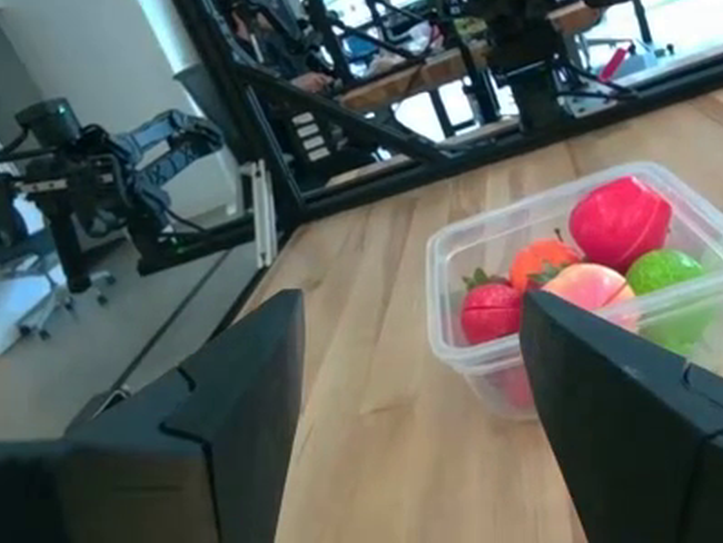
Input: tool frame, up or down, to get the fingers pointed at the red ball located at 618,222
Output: Go down.
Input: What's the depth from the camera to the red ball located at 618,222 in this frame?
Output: 370mm.
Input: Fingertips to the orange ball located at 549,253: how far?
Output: Distance is 305mm.
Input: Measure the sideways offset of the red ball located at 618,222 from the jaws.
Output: Close to 145mm right.
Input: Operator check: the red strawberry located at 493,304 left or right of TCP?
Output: I'd say right.
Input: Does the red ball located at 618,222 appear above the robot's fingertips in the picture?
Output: Yes.
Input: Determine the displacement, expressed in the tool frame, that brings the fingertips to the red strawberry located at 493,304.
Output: You'd move 66mm right, 129mm down and 234mm forward.
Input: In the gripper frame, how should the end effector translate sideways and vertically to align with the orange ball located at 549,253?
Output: Go 108mm right and 108mm down.
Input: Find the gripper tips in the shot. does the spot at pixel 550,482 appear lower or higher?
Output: In the shot, the spot at pixel 550,482 appears lower than the gripper tips.
